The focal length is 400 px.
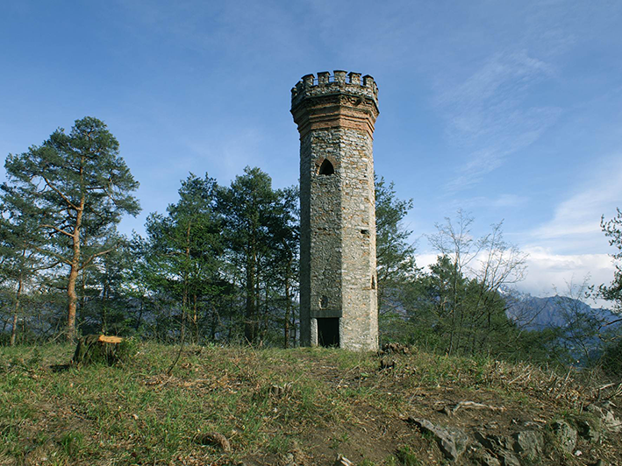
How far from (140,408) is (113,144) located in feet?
58.4

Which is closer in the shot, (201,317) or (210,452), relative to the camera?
(210,452)

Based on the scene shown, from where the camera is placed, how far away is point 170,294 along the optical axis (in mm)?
20306

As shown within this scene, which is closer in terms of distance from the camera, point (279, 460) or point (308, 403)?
point (279, 460)

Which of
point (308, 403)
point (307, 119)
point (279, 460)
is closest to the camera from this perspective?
point (279, 460)

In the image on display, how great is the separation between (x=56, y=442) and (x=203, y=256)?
17.3 metres

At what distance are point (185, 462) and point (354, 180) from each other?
36.0 feet

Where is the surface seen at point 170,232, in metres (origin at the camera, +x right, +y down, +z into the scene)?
(-7.22, -0.03, 20.55)

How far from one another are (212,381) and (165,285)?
1460 centimetres

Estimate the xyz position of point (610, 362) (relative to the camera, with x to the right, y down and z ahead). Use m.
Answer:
(10.22, 4.42, 13.84)

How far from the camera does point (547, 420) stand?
220 inches

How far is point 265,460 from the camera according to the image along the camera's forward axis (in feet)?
13.3

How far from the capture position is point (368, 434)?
4.75 metres

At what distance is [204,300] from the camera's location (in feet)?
64.3

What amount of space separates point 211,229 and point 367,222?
35.3 feet

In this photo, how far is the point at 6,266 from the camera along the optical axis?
55.8ft

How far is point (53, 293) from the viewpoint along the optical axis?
17.9 meters

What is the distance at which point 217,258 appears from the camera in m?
20.1

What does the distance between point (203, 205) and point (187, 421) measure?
1836cm

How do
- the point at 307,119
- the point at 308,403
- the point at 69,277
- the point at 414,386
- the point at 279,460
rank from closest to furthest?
the point at 279,460 < the point at 308,403 < the point at 414,386 < the point at 307,119 < the point at 69,277

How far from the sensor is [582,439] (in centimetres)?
555

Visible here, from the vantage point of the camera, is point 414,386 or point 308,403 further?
point 414,386

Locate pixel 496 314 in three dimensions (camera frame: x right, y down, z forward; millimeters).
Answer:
(9567, 4192, 20869)
